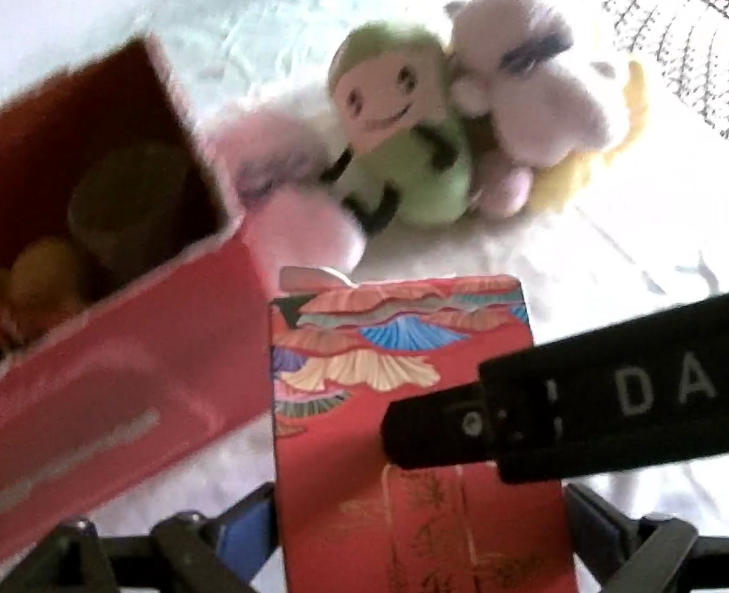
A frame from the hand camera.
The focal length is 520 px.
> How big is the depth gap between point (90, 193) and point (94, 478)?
8.3 cm
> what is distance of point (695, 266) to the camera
31.7 cm
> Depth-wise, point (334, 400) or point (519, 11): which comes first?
Point (334, 400)
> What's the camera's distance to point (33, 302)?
26.8 cm
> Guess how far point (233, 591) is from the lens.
7.0 cm
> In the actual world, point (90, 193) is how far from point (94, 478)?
18.0 cm
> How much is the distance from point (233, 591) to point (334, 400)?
7.2 cm
